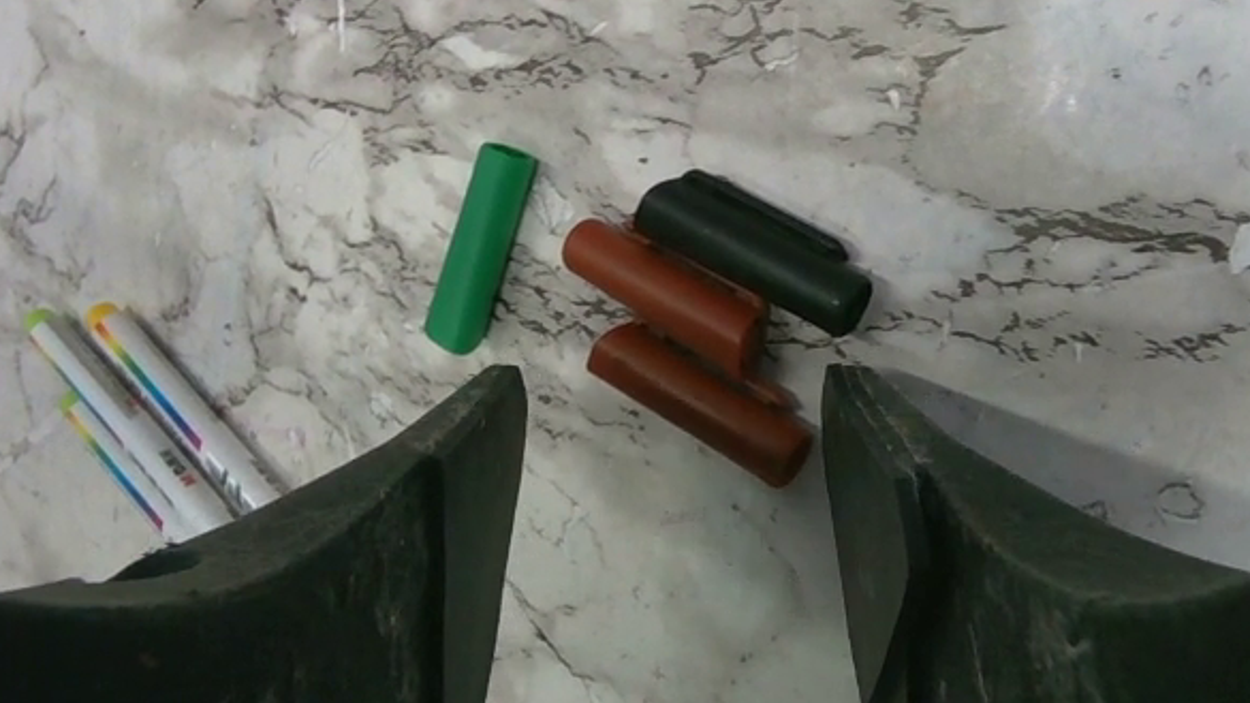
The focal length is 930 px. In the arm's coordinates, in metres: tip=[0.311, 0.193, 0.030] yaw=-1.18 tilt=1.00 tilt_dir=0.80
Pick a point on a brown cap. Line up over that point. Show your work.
Brown cap: at (753, 432)
Where the gripper would land: (706, 377)
Offset right in the picture: about 0.009 m
Offset up in the picture: about -0.009 m
Picture right, in the arm's axes = (cos(yaw), sin(yaw)) = (cos(-1.18), sin(-1.18)) = (0.381, -0.925)
Picture up, in the arm's axes = (-sin(yaw), cos(yaw)) = (0.925, 0.381)
Move = offset right * picture right + offset up * picture up = 0.009 * (0.381, -0.925) + (-0.009) * (0.925, 0.381) = (-0.005, -0.012) m
Goal = tip + move = (0.311, 0.193) + (-0.005, -0.012) = (0.306, 0.181) m
Distance to move = sqrt((-0.005)^2 + (-0.012)^2) = 0.013 m
Lined up before the move (within 0.02 m)? 0.013 < 0.02, so yes
